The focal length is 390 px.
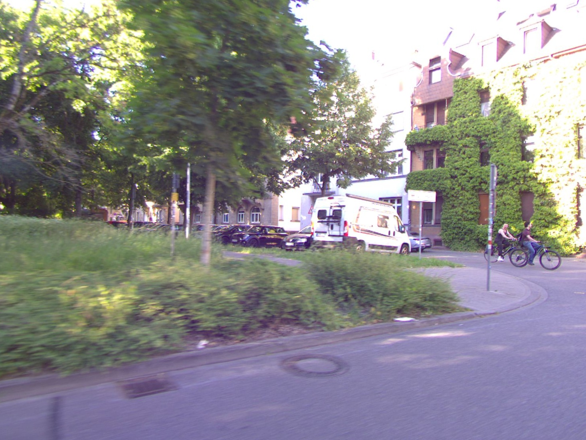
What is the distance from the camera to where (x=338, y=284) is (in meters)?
7.00

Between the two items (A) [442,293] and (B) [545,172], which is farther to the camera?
(B) [545,172]

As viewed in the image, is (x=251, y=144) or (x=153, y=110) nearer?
(x=153, y=110)

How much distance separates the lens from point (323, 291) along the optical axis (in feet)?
23.2

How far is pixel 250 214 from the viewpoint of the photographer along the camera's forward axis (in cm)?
4798

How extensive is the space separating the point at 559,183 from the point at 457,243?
6.78m

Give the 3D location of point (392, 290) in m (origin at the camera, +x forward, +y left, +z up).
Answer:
(6.55, -1.62, -1.11)

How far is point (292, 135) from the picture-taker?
5992 mm

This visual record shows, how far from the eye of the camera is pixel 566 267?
15457 millimetres

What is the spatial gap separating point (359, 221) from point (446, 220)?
14.0 metres

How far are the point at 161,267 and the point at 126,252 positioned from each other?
5.39m

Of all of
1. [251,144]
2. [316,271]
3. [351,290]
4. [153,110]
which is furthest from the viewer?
[316,271]

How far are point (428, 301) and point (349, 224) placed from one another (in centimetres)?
955

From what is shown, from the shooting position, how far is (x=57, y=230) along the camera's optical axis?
11.2 meters

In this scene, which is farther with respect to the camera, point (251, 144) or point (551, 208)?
point (551, 208)

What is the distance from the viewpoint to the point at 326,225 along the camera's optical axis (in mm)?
16715

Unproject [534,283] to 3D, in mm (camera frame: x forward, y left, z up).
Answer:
(11207, -6595, -1682)

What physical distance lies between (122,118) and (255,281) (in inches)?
134

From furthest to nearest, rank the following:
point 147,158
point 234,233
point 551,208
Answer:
point 551,208 → point 234,233 → point 147,158

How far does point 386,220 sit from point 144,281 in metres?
14.6

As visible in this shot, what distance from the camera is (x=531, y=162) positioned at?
24.6m

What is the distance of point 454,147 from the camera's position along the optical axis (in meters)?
28.0

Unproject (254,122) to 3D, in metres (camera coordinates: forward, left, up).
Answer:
(5.65, 0.56, 1.34)
